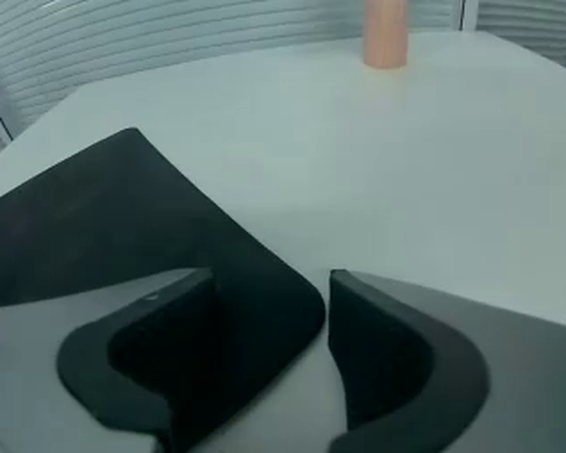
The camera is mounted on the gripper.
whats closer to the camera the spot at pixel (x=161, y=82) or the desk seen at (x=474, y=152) the desk seen at (x=474, y=152)
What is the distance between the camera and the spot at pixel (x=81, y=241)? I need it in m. 0.181 m
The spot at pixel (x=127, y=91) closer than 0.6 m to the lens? yes
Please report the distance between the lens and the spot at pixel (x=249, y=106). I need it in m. 0.283 m
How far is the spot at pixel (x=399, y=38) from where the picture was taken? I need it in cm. 26.2 cm
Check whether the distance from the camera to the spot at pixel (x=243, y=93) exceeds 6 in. yes
